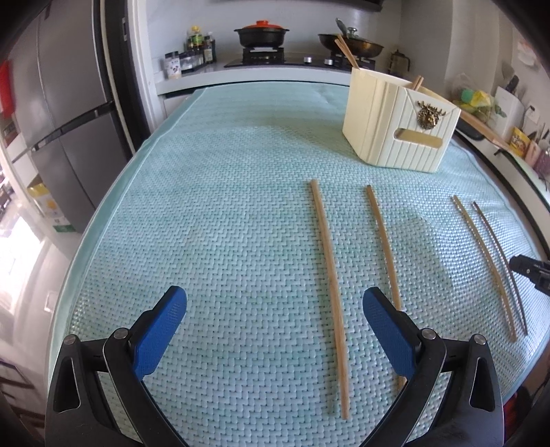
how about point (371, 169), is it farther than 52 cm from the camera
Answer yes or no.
No

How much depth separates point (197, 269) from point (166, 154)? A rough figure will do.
12 cm

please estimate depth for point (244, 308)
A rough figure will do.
15 cm

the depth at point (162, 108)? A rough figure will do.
63 cm

